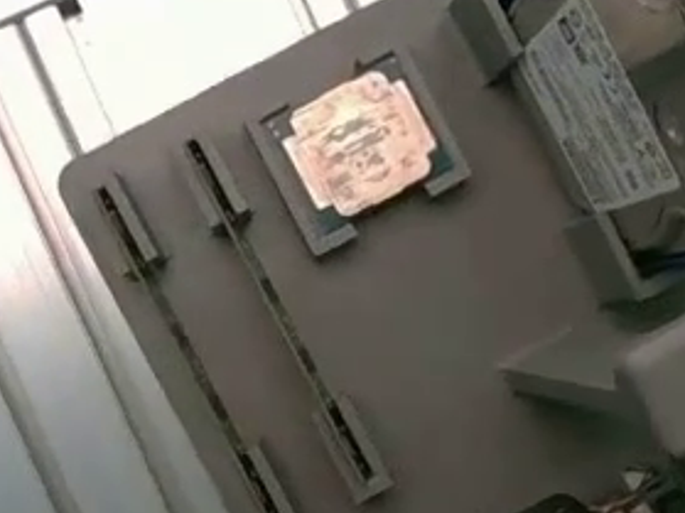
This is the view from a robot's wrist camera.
The camera is separated from the spot at pixel (396, 457) by 36.0 cm.
Looking through the camera, the spot at pixel (92, 13) is about 37.4 cm away.
In this image, the depth of the spot at pixel (288, 180) is roughly 35.7 cm.
